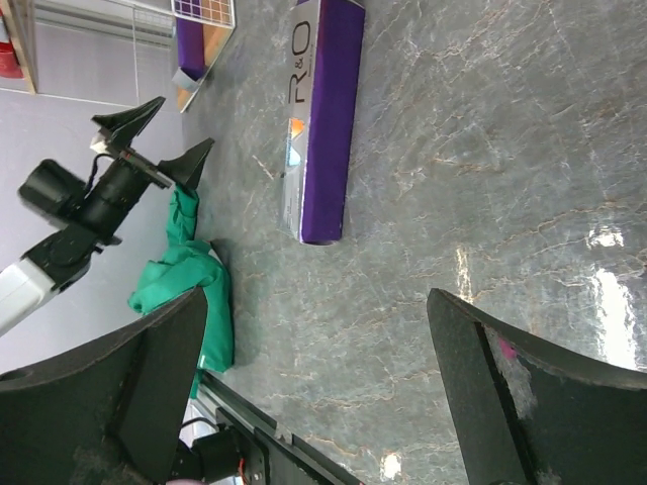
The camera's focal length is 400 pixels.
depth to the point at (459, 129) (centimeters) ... 23.8
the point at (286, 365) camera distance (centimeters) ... 44.9
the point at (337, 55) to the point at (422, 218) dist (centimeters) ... 14.2
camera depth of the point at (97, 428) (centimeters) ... 7.7
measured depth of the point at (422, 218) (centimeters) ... 26.7
